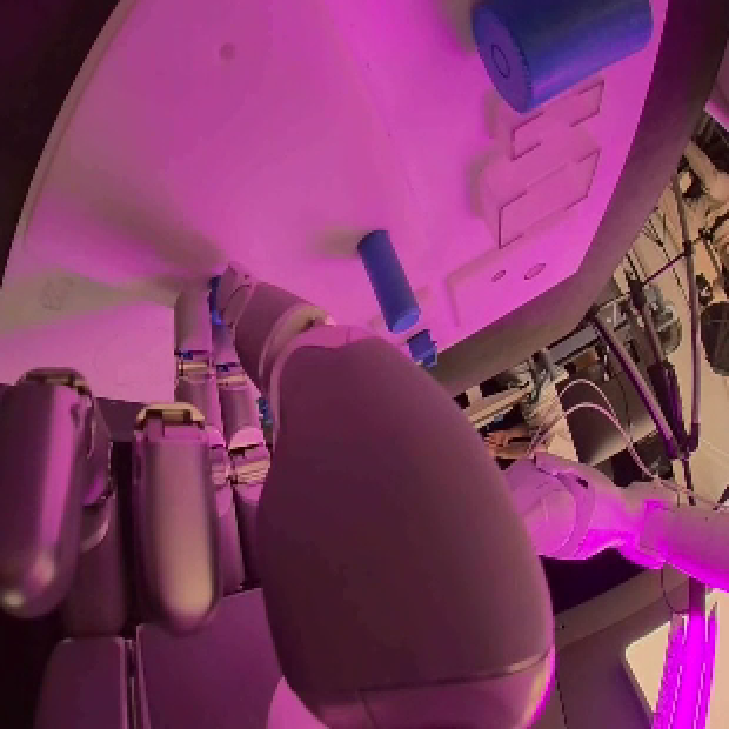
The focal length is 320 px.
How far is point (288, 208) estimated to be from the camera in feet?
0.406

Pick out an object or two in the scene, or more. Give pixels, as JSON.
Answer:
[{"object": "small peg", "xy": [217, 297]}]

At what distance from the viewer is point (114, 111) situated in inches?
2.40

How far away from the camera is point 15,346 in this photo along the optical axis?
105 mm

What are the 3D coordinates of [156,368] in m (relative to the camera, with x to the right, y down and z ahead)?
(-0.140, 0.000, 0.185)

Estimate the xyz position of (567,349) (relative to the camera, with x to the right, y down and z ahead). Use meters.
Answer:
(0.913, -0.068, 1.300)

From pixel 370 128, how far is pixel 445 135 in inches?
1.60

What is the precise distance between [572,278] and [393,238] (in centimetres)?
33.7

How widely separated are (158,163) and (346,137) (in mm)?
69

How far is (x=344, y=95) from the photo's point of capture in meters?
0.098

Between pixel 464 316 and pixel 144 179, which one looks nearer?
pixel 144 179

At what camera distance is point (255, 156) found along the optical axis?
0.099 metres

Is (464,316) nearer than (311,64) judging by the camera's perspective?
No

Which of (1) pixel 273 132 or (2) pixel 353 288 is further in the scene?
(2) pixel 353 288

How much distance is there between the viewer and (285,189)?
11.6cm

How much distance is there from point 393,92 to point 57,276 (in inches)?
6.13

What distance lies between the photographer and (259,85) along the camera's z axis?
0.081 meters

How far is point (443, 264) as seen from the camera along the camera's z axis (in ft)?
0.738
